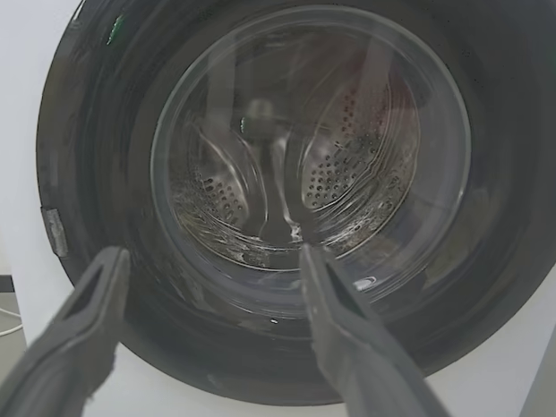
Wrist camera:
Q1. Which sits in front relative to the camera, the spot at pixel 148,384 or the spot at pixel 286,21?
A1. The spot at pixel 286,21.

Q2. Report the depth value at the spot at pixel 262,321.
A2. 47.4 centimetres.

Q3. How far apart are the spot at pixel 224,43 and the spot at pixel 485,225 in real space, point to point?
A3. 29.9 centimetres.

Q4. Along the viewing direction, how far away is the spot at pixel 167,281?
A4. 43.7 centimetres.

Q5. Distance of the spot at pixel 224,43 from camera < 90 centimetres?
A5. Yep.

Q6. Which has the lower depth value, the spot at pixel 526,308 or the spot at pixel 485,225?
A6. The spot at pixel 485,225.

